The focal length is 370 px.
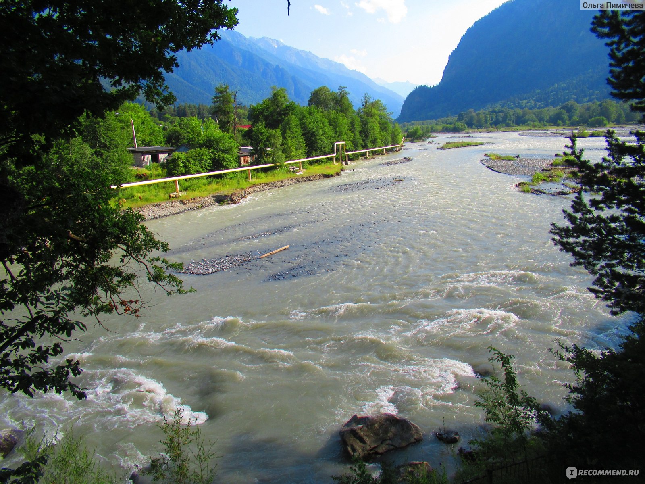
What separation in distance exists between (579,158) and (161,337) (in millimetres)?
10394

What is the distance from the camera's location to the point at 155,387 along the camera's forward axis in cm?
826

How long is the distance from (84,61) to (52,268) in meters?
2.49

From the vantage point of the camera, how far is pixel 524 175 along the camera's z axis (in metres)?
35.4

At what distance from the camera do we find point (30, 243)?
14.0 ft

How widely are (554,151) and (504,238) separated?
47.7 meters

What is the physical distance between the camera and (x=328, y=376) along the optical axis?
27.1 ft

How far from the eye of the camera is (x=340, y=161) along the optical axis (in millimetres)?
54750

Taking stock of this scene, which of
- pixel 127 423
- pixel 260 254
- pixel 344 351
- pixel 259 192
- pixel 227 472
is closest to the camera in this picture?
pixel 227 472

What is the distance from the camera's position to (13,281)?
162 inches

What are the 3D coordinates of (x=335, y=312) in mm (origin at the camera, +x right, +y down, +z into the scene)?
(395, 2122, 11164)

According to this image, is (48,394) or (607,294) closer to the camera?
(607,294)

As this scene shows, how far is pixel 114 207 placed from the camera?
18.6 ft

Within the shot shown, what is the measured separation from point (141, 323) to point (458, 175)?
36.0 m

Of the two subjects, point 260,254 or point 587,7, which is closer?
point 587,7

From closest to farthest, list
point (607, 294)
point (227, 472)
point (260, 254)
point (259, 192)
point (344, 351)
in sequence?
point (607, 294) → point (227, 472) → point (344, 351) → point (260, 254) → point (259, 192)

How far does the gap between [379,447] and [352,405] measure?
1.44 meters

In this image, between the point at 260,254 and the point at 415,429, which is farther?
the point at 260,254

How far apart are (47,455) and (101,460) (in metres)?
2.69

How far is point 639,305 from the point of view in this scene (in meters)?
4.49

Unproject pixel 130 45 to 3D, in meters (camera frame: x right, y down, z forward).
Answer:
(-2.52, -2.58, 4.86)

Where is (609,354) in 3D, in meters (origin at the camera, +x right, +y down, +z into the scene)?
(3.74, 1.46, 4.82)

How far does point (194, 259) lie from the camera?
16.5 m
